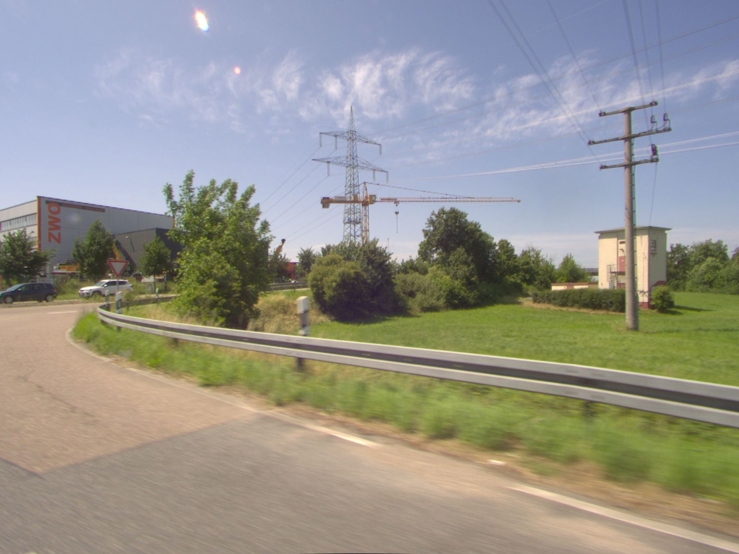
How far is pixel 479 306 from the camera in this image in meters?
67.1

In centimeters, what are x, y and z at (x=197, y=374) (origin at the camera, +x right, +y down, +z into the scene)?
(-286, 155, 740)

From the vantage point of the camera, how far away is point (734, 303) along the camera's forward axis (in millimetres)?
78147

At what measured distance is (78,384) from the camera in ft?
23.0

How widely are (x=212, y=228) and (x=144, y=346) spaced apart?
16.0 m

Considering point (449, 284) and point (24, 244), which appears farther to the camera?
point (449, 284)

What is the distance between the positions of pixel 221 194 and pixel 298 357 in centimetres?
2327

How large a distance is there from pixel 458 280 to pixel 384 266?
62.0ft

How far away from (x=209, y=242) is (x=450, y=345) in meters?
14.2

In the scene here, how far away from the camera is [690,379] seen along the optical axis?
49.1ft

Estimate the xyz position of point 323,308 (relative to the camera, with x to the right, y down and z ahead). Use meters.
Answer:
(-4.48, 2.88, 43.24)

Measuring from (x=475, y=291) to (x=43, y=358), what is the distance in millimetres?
58243

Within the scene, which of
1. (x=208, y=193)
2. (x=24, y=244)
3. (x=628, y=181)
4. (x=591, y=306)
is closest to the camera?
(x=208, y=193)

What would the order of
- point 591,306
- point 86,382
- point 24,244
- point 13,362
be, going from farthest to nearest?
point 591,306, point 24,244, point 13,362, point 86,382

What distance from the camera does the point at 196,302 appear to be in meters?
20.3

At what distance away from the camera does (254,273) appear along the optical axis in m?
25.6

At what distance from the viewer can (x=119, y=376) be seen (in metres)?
7.71

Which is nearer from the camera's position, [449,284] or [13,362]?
[13,362]

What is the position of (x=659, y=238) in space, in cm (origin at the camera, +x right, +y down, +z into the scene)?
(3798, -483, 6088)

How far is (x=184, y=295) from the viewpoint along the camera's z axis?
20.7 m

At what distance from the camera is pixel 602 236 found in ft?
212

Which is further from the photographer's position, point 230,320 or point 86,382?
point 230,320

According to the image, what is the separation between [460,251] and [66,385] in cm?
6514
